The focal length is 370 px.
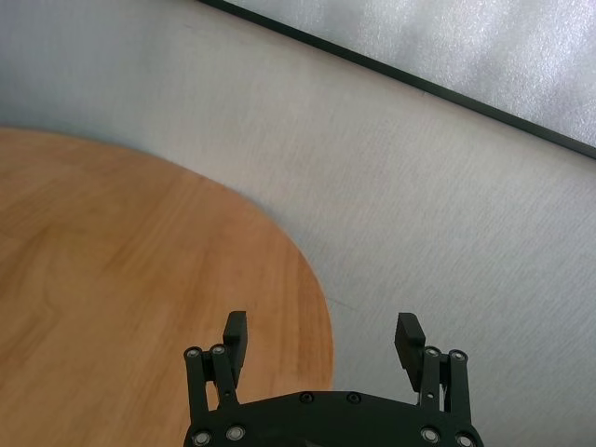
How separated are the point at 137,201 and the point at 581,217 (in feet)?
1.90

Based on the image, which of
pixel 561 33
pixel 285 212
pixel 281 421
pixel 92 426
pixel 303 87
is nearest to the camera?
pixel 281 421

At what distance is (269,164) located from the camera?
56.1 cm

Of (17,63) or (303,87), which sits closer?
(303,87)

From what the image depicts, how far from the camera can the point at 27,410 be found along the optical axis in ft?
0.74

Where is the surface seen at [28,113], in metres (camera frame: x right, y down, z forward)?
(-0.472, -0.197, 0.636)

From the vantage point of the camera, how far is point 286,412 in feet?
0.35

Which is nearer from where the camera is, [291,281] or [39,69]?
[291,281]

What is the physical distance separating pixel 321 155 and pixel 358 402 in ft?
1.49

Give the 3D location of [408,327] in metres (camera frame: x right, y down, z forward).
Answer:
(0.049, 0.045, 0.162)

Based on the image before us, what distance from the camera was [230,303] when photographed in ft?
1.20

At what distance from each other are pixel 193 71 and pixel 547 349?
680 millimetres

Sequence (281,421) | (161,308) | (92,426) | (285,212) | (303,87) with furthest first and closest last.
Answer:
(285,212), (303,87), (161,308), (92,426), (281,421)

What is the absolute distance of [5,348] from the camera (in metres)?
0.25

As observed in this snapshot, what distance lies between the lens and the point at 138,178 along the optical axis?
0.52m

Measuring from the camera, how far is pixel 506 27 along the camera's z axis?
1.339 feet

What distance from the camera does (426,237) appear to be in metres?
0.54

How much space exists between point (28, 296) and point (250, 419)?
281 mm

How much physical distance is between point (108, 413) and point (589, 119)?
1.826ft

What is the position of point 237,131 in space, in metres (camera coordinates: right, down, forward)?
(-0.092, -0.141, 0.553)

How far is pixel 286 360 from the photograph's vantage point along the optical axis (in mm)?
327

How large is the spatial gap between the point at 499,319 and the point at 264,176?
424 millimetres

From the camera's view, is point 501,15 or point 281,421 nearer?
point 281,421
